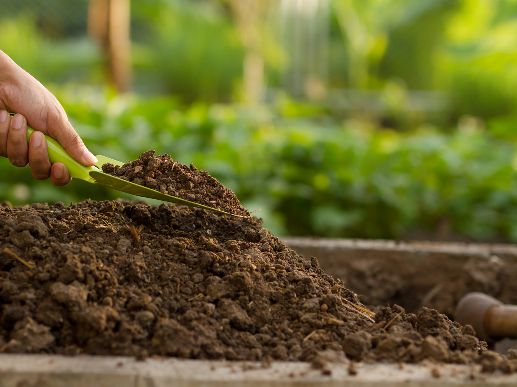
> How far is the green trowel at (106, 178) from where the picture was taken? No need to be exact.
about 26 in
